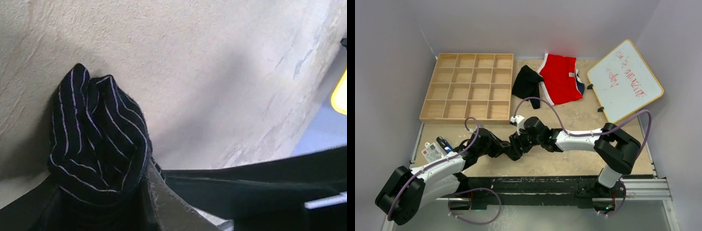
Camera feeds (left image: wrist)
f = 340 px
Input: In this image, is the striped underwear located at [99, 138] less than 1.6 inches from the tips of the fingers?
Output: Yep
